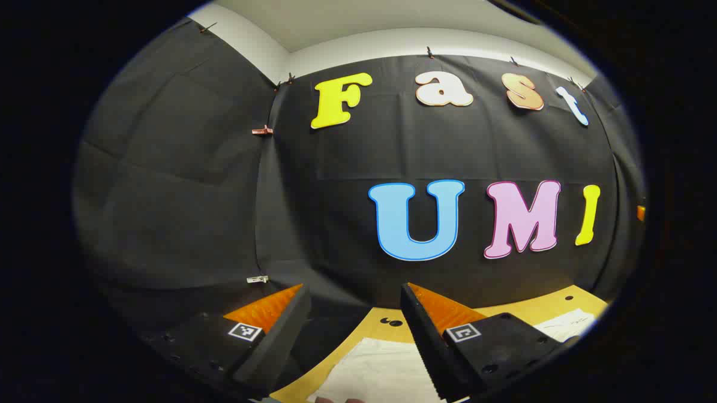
Input: Q: distance between point (365, 93) and point (365, 300)?
[1] 1000mm
[2] 614mm
Output: 1
Input: What's the z-distance of point (365, 300) from the camera?
[1] 776mm
[2] 395mm
Output: 1
Input: What distance is there between point (393, 337) and point (423, 328)?
[1] 311mm
[2] 671mm
Output: 2
